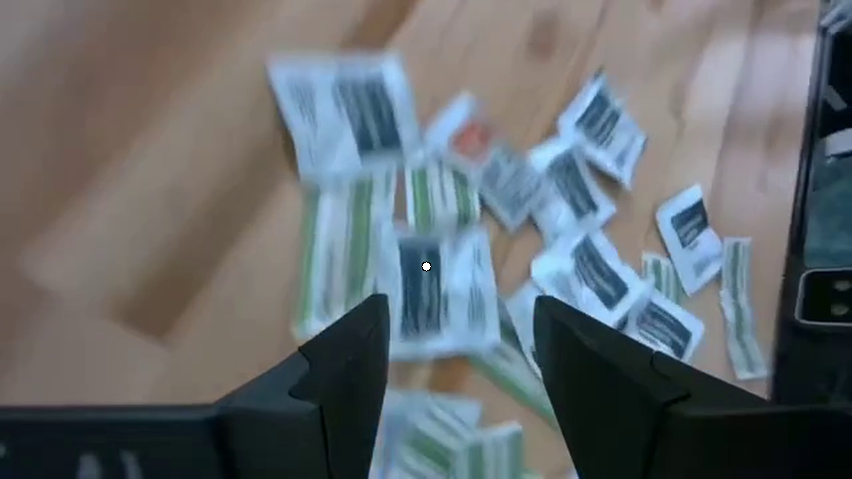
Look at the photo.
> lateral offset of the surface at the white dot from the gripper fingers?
The side offset from the fingertips to the surface at the white dot works out to 1.1 centimeters to the left.
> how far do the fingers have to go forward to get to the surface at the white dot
Along where the gripper points, the separation between its tips and the surface at the white dot is 6.4 centimeters.
